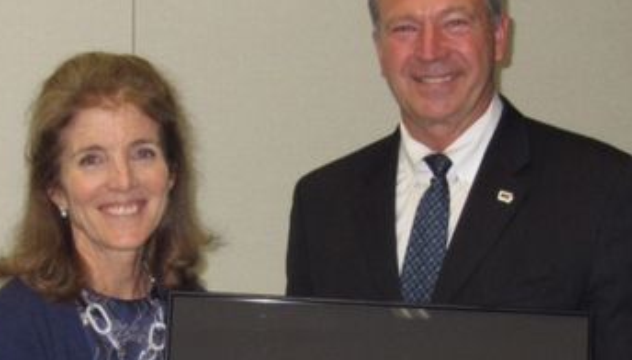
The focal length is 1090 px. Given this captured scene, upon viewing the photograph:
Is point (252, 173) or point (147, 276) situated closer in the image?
point (147, 276)

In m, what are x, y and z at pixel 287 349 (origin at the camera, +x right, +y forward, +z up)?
(-0.04, 1.59, -0.25)

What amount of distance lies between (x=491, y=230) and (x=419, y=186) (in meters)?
0.20

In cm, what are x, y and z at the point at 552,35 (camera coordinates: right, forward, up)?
(63, 297, 38)

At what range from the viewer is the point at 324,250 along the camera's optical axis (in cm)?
195

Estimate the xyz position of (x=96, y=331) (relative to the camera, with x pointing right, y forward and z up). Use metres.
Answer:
(-0.34, 1.67, -0.24)

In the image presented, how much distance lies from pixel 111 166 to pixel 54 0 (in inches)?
46.0

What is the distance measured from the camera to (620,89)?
2993 millimetres

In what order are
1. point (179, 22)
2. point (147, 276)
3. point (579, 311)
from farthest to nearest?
point (179, 22), point (147, 276), point (579, 311)

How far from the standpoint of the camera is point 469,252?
68.7 inches

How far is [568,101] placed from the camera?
2.97m

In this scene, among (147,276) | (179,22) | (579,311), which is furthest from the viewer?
(179,22)

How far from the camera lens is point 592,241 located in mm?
1710

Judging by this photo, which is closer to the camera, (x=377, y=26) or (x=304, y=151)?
(x=377, y=26)

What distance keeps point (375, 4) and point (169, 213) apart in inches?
20.7

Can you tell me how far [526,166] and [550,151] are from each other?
0.05 meters

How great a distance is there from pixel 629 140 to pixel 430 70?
51.6 inches

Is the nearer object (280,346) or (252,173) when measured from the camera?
(280,346)

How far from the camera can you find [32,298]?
1.65 meters

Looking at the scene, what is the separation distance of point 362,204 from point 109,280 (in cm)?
47

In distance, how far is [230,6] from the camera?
2.80 meters

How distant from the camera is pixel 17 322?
1618 millimetres

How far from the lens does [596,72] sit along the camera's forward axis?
2.98 m
